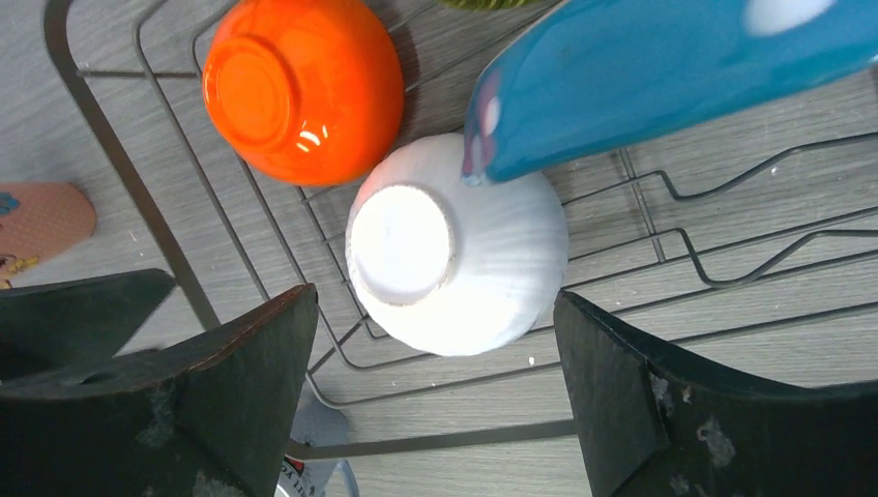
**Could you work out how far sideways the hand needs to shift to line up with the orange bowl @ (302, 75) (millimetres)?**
61 millimetres to the left

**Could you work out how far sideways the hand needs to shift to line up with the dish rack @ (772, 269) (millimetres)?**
175 millimetres to the right

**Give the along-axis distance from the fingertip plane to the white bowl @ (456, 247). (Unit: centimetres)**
Approx. 3.5 centimetres

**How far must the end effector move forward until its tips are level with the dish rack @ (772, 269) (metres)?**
Approx. 0.057 metres

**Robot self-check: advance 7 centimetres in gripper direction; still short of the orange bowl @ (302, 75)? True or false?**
True

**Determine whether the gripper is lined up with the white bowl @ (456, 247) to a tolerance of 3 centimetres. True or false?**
True

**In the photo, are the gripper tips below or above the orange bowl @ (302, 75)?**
Below

